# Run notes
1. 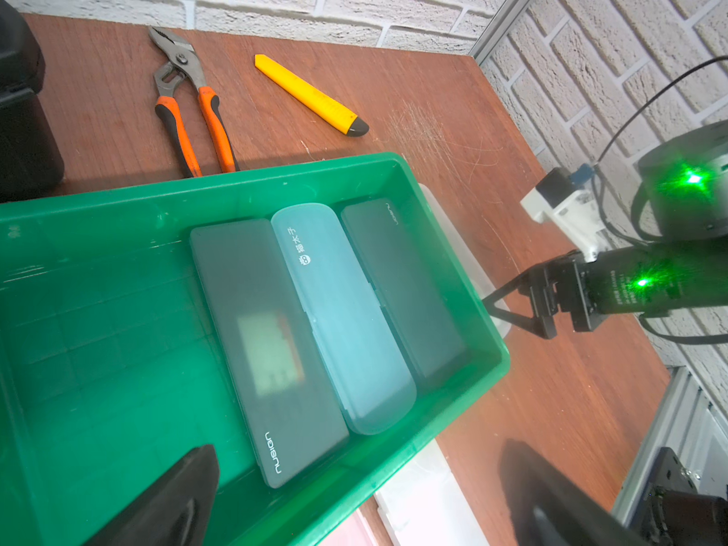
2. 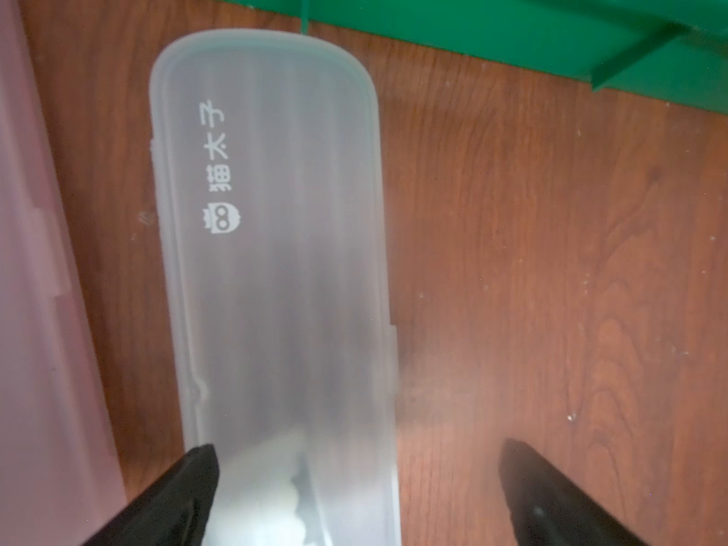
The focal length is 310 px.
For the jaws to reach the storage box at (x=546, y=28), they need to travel seven centimetres to the right, eleven centimetres up and seven centimetres forward.
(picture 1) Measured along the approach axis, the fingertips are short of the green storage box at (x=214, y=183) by eighteen centimetres.
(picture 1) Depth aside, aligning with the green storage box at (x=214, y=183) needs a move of eleven centimetres to the left and four centimetres up.
